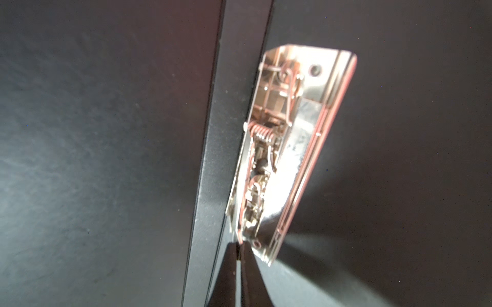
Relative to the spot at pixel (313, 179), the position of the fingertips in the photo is lower.
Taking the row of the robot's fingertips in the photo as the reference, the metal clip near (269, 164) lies above it.
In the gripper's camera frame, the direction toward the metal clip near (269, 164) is up.
